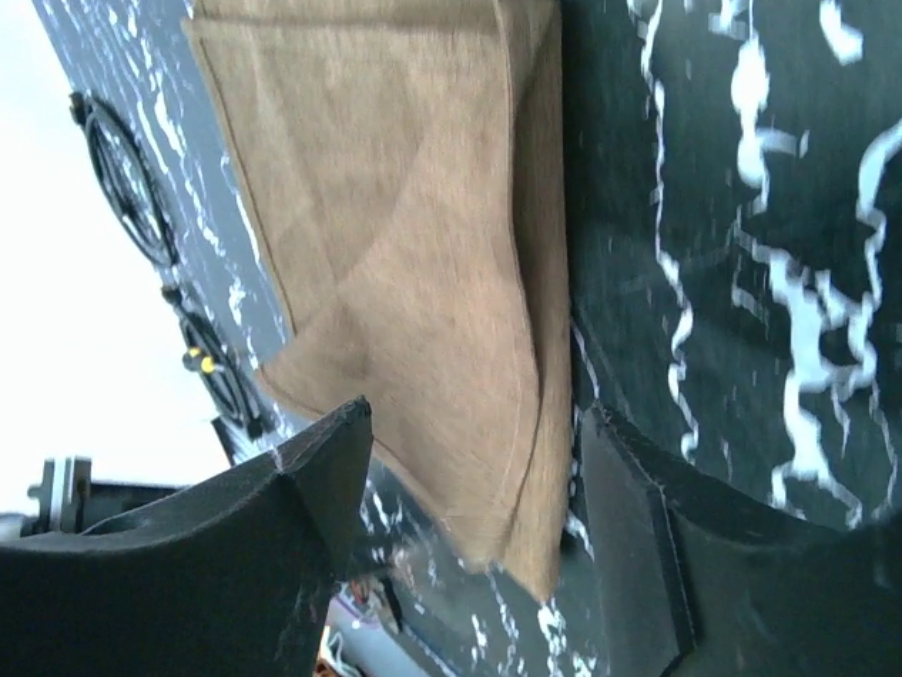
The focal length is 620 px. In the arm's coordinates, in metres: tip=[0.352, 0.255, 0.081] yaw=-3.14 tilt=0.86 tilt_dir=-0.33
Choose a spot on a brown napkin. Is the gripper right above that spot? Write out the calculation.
Brown napkin: at (388, 91)
Spot straight below the gripper: (635, 315)
Offset right in the image ≈ -0.109 m
Offset up in the image ≈ 0.046 m
Image right, in the arm's axes = (cos(yaw), sin(yaw)) = (cos(-3.14), sin(-3.14)) = (-1.000, -0.002)
Image up, in the arm's axes = (-sin(yaw), cos(yaw)) = (0.002, -1.000)
Move = offset right × image right + offset up × image up = -0.109 × (-1.000, -0.002) + 0.046 × (0.002, -1.000) = (0.109, -0.046) m
Target = tip + move = (0.352, 0.255) + (0.109, -0.046) = (0.461, 0.209) m
Distance to move = √(0.109² + (-0.046)²) = 0.118 m
Lined up (within 0.02 m)? 0.118 ≥ 0.02, so no
